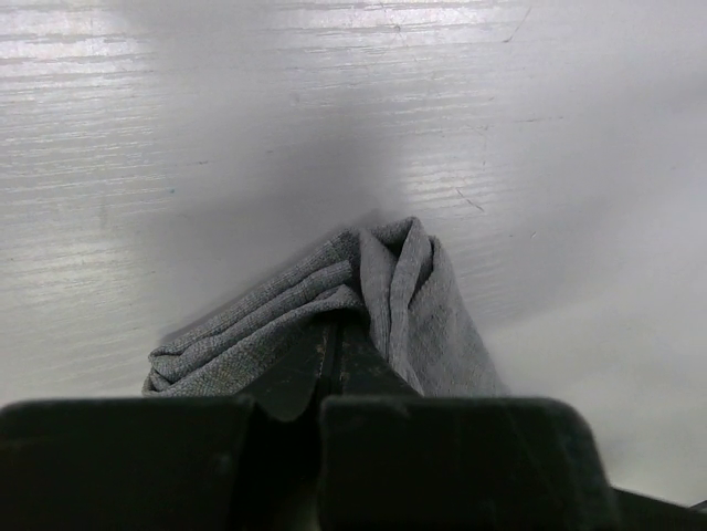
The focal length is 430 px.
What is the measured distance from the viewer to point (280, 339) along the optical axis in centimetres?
14.0

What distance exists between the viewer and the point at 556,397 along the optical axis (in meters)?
0.22

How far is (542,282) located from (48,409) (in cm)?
17.8

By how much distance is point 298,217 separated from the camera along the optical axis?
0.14 meters

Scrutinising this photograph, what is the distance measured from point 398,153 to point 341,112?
2.2cm

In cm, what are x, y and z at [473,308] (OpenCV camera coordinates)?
(4.7, 1.5, 17.3)

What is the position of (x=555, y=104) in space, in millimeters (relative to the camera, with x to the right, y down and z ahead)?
(67, -56, 145)

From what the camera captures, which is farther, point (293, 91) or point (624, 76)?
point (624, 76)

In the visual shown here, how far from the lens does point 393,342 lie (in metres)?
0.15

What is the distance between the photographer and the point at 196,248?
129 millimetres

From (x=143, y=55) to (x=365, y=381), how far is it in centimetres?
9.4

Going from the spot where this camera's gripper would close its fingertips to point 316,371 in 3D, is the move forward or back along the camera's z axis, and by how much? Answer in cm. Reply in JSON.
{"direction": "back", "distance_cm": 5.9}

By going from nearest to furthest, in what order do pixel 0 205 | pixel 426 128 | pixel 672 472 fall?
pixel 0 205
pixel 426 128
pixel 672 472

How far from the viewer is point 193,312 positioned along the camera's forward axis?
0.452ft

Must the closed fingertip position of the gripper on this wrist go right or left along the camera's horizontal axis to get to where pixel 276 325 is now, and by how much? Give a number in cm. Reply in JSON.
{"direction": "left", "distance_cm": 2.0}

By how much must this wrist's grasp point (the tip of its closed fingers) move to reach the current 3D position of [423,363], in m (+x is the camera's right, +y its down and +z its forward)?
(0.032, 0.020, 0.020)

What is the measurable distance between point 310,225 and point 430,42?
0.209 feet

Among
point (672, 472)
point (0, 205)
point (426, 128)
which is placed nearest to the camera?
point (0, 205)

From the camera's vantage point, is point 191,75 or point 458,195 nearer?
point 191,75

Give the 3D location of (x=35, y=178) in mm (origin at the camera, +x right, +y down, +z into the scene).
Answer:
(-82, -24, 109)

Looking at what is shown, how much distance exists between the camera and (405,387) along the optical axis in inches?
3.26

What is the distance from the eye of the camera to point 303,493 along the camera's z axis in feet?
0.21

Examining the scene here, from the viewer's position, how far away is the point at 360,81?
122 mm

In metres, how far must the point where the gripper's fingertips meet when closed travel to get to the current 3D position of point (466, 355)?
0.06

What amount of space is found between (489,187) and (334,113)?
0.06 meters

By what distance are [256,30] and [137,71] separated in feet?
0.10

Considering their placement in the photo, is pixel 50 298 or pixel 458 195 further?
pixel 458 195
